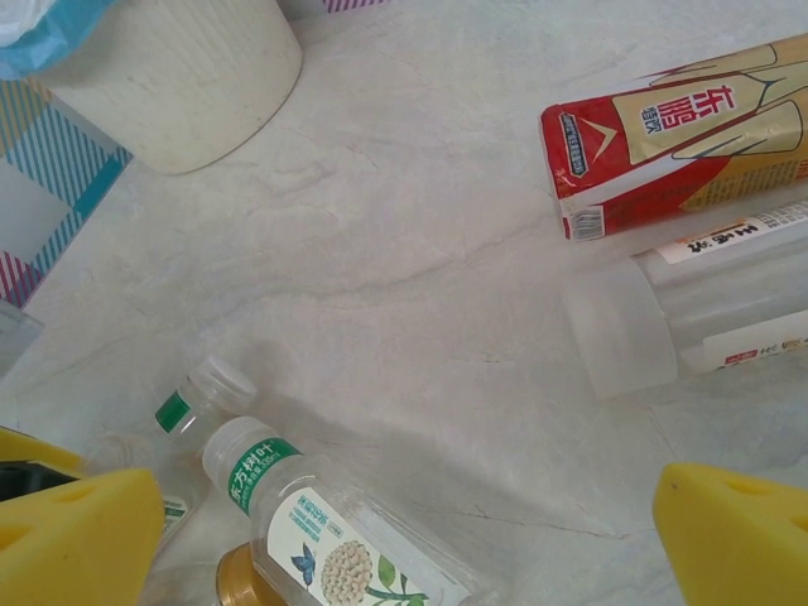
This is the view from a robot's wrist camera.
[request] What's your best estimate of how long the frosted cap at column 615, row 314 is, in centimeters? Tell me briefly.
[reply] 5.3 cm or so.
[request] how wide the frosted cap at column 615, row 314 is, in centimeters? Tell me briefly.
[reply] Best guess: 3.5 cm.
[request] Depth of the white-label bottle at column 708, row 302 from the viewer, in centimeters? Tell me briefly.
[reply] 19.2 cm or so.
